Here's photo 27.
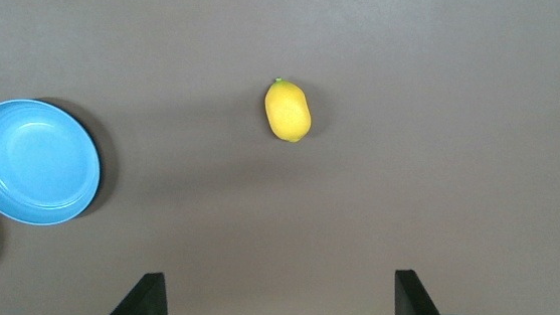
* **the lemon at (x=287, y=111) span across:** 0.059 meters
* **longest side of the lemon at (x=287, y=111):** 0.096 meters
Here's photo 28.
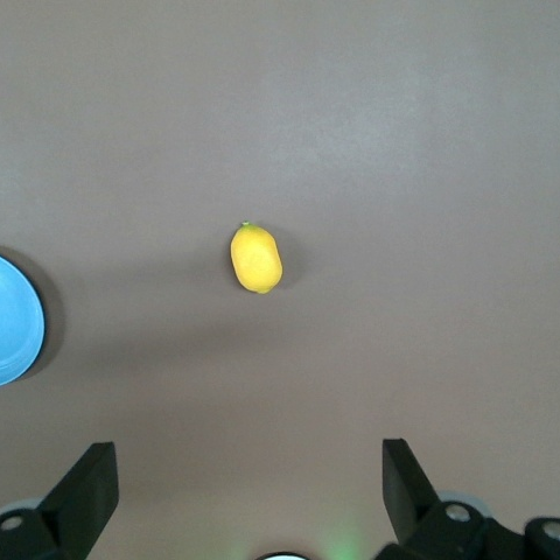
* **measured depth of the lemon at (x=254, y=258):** 0.551 meters
